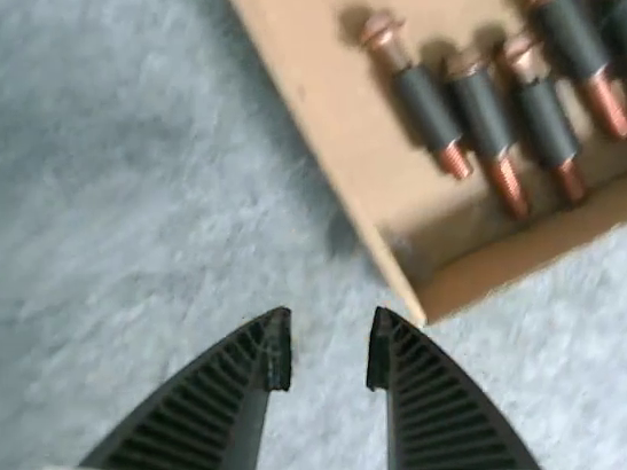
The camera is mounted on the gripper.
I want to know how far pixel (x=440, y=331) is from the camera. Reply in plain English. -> I'd say 8.9 inches.
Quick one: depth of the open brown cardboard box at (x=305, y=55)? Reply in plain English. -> I'd estimate 8.3 inches.
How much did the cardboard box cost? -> I can't tell what the box cost from a photo.
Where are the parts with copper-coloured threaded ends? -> Inside the open cardboard box.
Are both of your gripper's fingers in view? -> Yes, both are visible.
